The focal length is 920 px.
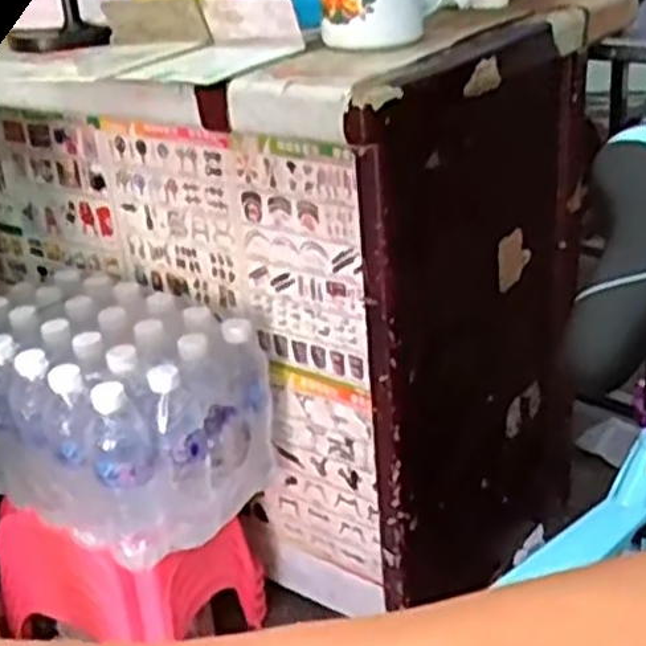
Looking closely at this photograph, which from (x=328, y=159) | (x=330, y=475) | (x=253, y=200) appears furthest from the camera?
(x=330, y=475)

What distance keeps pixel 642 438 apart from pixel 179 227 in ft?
1.99

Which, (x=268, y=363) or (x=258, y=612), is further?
(x=258, y=612)

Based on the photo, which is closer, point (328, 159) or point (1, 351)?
point (328, 159)

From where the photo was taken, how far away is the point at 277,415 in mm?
1137

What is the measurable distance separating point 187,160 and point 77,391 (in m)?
0.29

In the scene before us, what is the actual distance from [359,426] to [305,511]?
0.618 feet

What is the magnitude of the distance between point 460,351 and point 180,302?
34.2 cm

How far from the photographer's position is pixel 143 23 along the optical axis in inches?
37.48

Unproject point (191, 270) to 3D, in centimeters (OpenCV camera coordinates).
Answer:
(-15.9, -6.3, 112.1)

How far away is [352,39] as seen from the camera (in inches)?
33.50

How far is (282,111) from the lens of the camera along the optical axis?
76.7cm

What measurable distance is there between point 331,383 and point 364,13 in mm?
414

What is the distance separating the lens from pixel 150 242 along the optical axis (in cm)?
114.4

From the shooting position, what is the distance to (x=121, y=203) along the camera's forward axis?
1.15m

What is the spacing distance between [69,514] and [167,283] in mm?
305

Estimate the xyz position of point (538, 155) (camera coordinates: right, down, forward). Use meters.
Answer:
(0.247, -0.192, 1.055)

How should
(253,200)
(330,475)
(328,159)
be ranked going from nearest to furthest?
(328,159)
(253,200)
(330,475)

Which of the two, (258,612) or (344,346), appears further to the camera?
(258,612)

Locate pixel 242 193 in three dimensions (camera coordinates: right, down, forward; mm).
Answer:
(-87, -141, 1011)

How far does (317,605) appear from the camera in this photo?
1.29 m

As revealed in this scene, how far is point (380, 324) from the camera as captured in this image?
2.946 feet

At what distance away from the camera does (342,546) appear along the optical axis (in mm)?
1173
